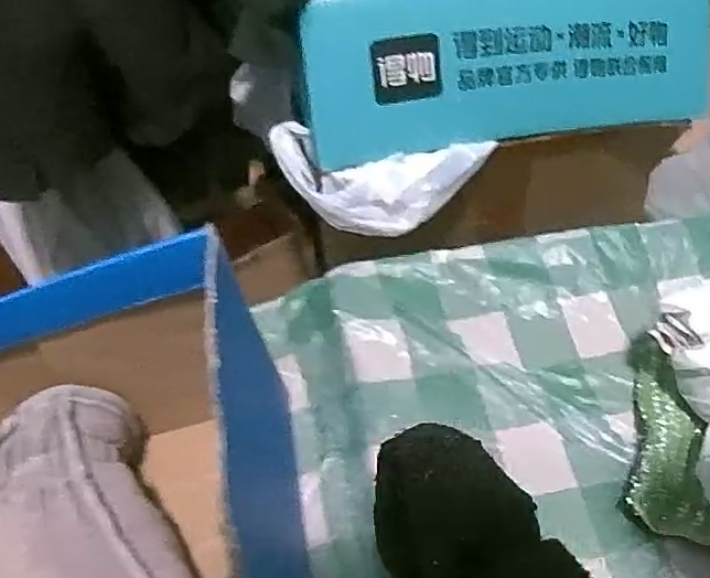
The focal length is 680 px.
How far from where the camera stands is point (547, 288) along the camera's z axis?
0.345 meters

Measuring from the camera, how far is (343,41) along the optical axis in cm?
48.4

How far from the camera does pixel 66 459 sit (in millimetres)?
261

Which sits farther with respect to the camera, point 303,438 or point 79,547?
point 303,438

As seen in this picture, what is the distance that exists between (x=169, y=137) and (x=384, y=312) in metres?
0.327

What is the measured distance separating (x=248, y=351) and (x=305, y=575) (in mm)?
88

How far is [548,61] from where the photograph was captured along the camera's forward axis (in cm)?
50.9

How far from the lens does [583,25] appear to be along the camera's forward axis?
498 mm

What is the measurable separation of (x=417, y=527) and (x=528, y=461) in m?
0.204

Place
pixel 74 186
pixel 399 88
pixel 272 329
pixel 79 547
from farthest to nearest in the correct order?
pixel 74 186
pixel 399 88
pixel 272 329
pixel 79 547

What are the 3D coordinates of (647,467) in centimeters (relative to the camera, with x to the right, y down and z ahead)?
(12.5, 7.5, 26.3)

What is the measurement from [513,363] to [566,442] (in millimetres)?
48

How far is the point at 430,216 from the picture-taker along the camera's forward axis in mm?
538

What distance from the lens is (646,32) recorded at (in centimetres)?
50.6

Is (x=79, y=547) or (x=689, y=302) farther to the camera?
(x=689, y=302)

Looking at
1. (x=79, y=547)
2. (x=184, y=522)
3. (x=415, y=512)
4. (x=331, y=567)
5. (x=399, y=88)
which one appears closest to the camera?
(x=415, y=512)

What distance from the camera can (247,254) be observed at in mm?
718

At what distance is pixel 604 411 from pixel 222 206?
25.80 inches

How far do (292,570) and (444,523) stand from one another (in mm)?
145

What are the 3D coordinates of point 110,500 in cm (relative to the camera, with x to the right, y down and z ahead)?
(-10.3, 7.9, 25.6)

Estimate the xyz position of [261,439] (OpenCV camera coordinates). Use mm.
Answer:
(-34, 52, 237)

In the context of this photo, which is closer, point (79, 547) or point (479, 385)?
point (79, 547)

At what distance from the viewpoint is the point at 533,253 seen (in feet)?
1.162
